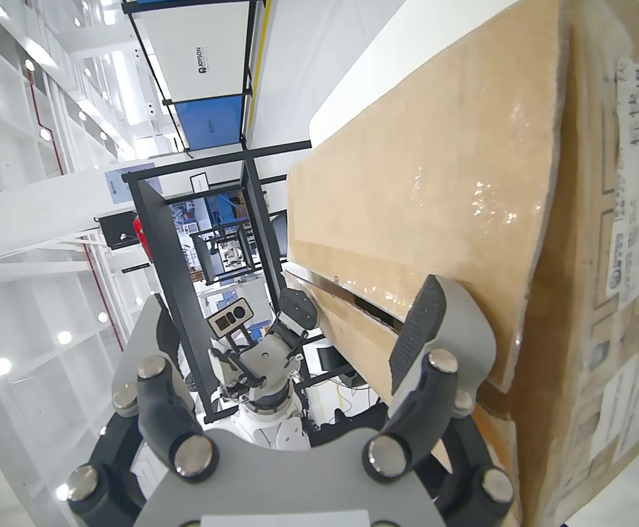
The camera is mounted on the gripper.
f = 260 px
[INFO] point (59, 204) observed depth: 310.1 cm.
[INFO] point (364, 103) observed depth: 42.1 cm.
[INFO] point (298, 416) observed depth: 39.2 cm.
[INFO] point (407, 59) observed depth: 31.3 cm.
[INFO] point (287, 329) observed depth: 32.4 cm.
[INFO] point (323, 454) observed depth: 6.0 cm.
